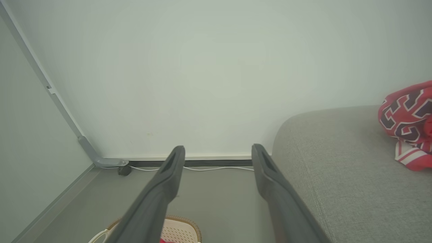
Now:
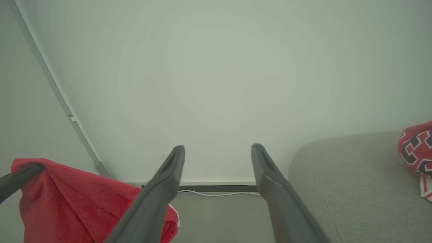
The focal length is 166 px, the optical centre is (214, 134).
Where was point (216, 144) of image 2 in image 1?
[204, 119]
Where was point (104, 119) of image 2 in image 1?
[85, 91]
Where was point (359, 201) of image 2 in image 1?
[337, 165]
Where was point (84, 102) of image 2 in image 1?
[63, 72]
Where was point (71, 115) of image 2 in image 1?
[48, 87]
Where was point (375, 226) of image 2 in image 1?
[350, 186]
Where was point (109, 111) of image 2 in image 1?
[90, 83]
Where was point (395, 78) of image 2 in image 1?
[383, 52]
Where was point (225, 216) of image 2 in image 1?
[213, 188]
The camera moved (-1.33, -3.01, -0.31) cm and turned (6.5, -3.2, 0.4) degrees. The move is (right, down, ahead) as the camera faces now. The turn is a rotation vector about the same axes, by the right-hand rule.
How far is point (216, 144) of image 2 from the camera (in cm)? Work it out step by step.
In image 1: (204, 119)
Lens distortion: small
Without the rotation = (204, 119) rotated by (-6.5, 3.2, -0.4) degrees = (213, 138)
Shift in y = 138 − 144 = -6 px, too small to triangulate
Estimated depth ≈ 73.2 cm
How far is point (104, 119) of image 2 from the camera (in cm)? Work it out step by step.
In image 1: (85, 91)
Lens distortion: small
Without the rotation = (85, 91) rotated by (-6.5, 3.2, -0.4) degrees = (102, 113)
Shift in y = 113 − 119 = -6 px, too small to triangulate
Estimated depth ≈ 79.0 cm
